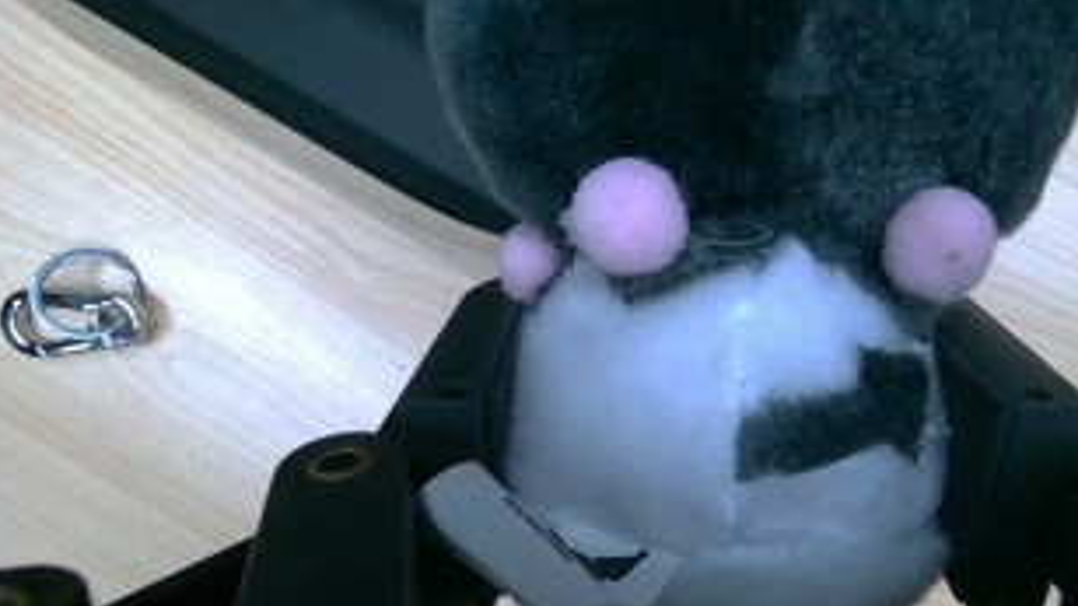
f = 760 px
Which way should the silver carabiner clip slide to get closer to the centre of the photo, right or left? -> Right.
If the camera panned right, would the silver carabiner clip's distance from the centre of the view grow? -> Yes.
